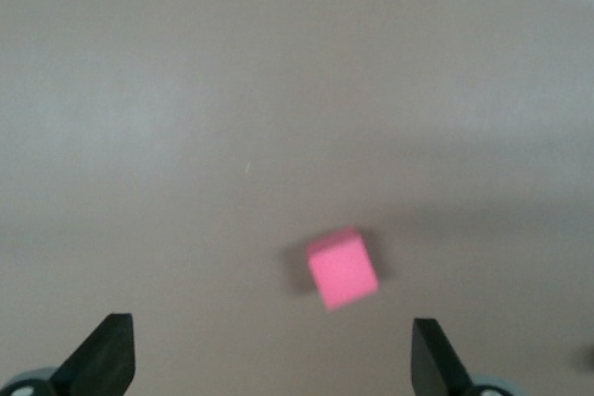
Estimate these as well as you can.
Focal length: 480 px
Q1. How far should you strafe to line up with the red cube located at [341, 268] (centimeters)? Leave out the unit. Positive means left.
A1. -5.0

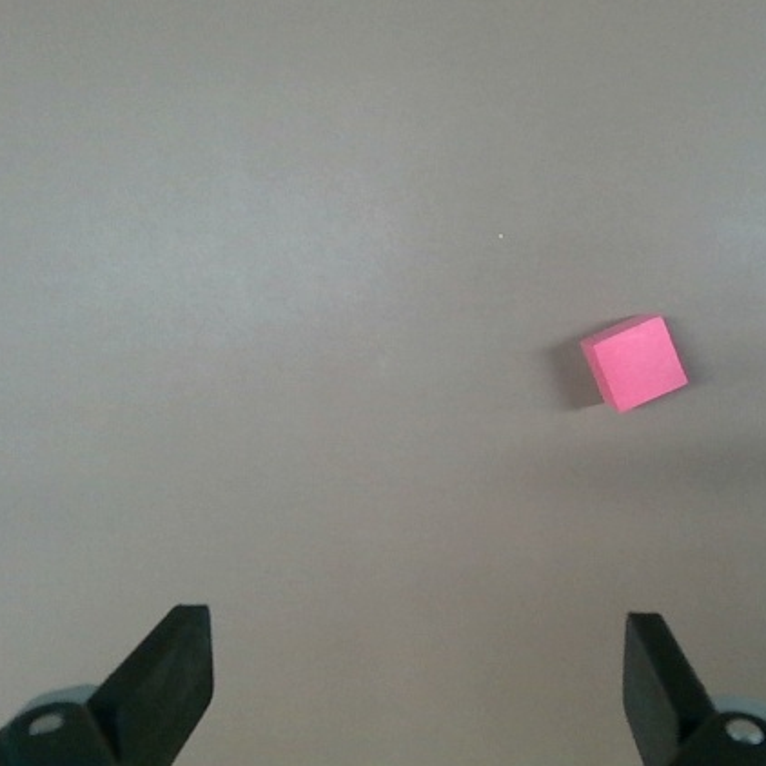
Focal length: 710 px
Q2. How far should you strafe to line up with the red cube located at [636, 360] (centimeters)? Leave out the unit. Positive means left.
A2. -14.6

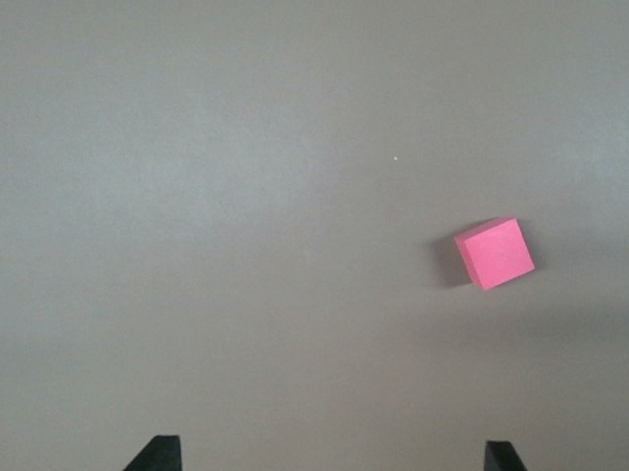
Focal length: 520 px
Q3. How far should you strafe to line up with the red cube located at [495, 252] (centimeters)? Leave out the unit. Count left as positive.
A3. -14.7

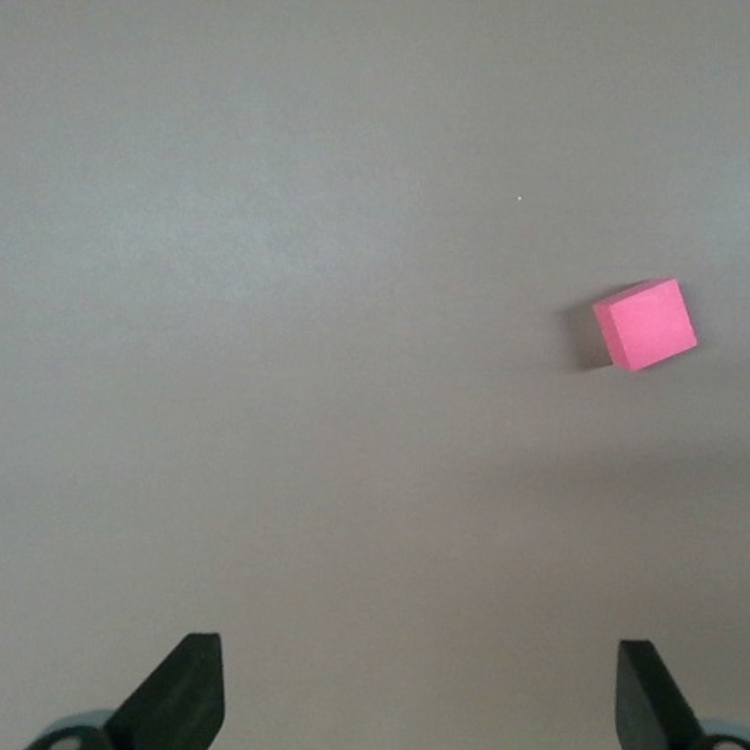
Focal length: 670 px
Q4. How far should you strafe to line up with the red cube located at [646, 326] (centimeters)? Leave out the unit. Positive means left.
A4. -16.1

